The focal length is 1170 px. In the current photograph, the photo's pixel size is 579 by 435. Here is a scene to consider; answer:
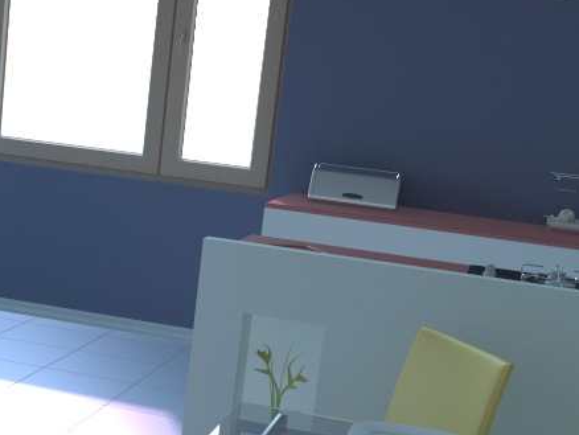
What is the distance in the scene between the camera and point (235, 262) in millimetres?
3044

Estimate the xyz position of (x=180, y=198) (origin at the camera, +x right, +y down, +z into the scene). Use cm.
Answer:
(-50, -8, 534)

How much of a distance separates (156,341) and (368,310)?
248 cm

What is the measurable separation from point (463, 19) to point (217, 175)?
4.11 feet

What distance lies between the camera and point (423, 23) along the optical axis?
5078 mm

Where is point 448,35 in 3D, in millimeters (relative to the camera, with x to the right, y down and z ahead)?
(659, -757, 5061)

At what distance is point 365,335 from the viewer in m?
3.00

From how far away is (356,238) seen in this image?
15.1 feet

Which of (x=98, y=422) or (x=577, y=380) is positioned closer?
(x=577, y=380)

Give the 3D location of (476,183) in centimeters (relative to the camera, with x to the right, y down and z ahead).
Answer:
(79, -14, 509)

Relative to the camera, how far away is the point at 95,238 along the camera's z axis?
5.44 meters

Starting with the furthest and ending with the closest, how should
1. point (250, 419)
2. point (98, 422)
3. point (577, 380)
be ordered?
point (98, 422) > point (577, 380) > point (250, 419)

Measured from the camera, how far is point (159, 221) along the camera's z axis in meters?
5.37

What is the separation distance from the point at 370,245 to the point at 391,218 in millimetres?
131

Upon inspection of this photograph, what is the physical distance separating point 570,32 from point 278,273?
2438 millimetres

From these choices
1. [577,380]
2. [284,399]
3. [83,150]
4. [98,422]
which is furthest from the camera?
[83,150]

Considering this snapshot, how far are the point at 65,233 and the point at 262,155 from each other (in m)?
1.01

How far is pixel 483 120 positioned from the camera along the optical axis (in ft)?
16.6

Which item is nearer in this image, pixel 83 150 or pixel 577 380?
pixel 577 380

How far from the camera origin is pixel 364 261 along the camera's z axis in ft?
9.80

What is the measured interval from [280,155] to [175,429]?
1616 millimetres

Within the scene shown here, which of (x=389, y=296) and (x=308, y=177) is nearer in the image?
(x=389, y=296)

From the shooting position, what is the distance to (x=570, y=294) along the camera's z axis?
2896mm
